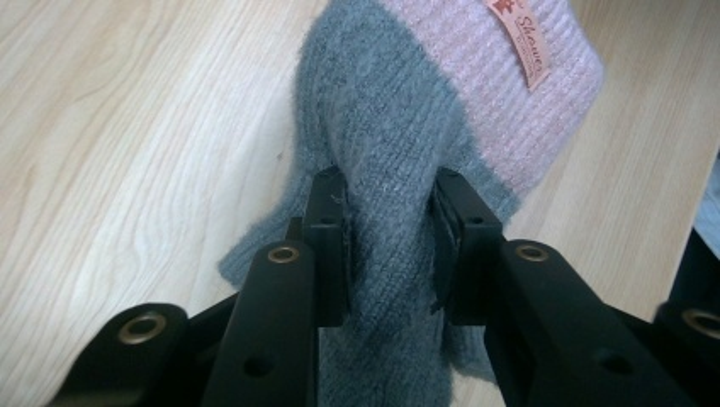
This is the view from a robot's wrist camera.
What depth does the camera see the small label at <518, 43> at? Use inches. about 4.2 inches
Please give distance of the small label at <518, 43> from the spot at pixel <712, 202>. Use inches. about 8.2 inches
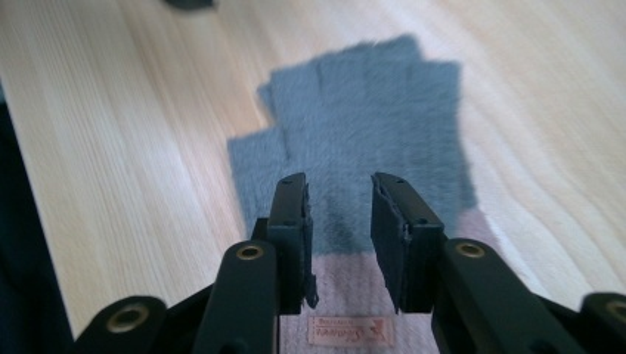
What depth does the camera see the cuff at <355, 292> at? Use inches. about 6.1 inches
Please give distance of the small label at <347, 332> from the spot at pixel <539, 195>. Use inches. about 4.6 inches
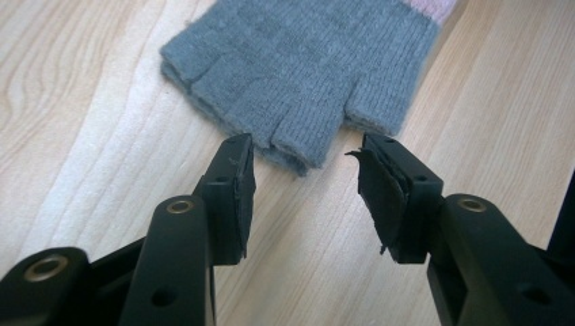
What depth does the camera see the spot at pixel <300, 235> at? Use inches. about 5.8 inches
Please give distance of the spot at pixel <399, 61> from the glove at <299, 75>. Use inches. about 2.2 inches
